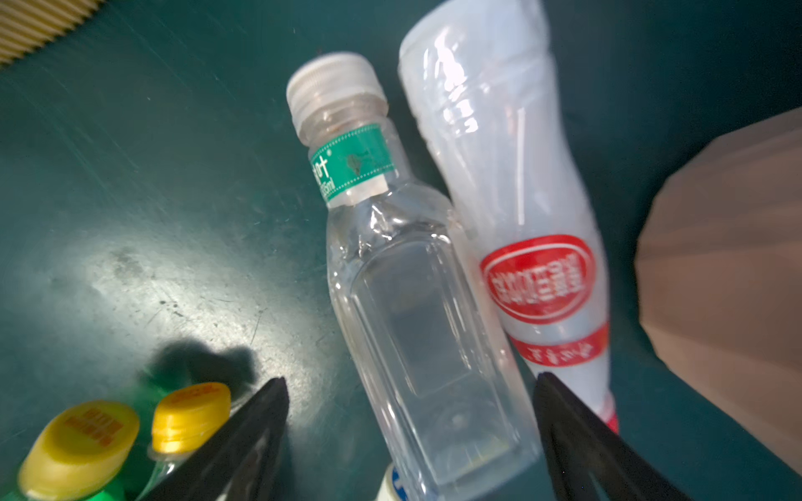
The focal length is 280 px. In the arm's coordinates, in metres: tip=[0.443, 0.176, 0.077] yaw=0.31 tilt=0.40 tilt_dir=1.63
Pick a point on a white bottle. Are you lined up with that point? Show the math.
White bottle: at (512, 174)
Going straight down, the gripper lands at: (399, 385)
Gap right in the picture ≈ 0.041 m
Gap up in the picture ≈ 0.068 m
Picture right, in the arm's axes = (cos(yaw), sin(yaw)) = (cos(0.31), sin(0.31)) = (0.952, 0.305)
Picture up, in the arm's axes = (-sin(yaw), cos(yaw)) = (-0.305, 0.952)
Move = gap right × picture right + gap up × picture up = 0.041 × (0.952, 0.305) + 0.068 × (-0.305, 0.952) = (0.018, 0.077) m
Target = tip + move = (0.443, 0.176) + (0.018, 0.077) = (0.461, 0.253) m
Distance to move = √(0.018² + 0.077²) = 0.079 m
Lined up (within 0.02 m)? 0.079 ≥ 0.02, so no
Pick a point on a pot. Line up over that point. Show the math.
Pot: at (729, 282)
Going straight down, the gripper lands at: (399, 385)
Gap right in the picture ≈ 0.133 m
Gap up in the picture ≈ 0.028 m
Picture right, in the arm's axes = (cos(yaw), sin(yaw)) = (cos(0.31), sin(0.31)) = (0.952, 0.305)
Picture up, in the arm's axes = (-sin(yaw), cos(yaw)) = (-0.305, 0.952)
Move = gap right × picture right + gap up × picture up = 0.133 × (0.952, 0.305) + 0.028 × (-0.305, 0.952) = (0.118, 0.067) m
Target = tip + move = (0.443, 0.176) + (0.118, 0.067) = (0.561, 0.243) m
Distance to move = √(0.118² + 0.067²) = 0.136 m
Lined up before the move (within 0.02 m)? 0.136 ≥ 0.02, so no
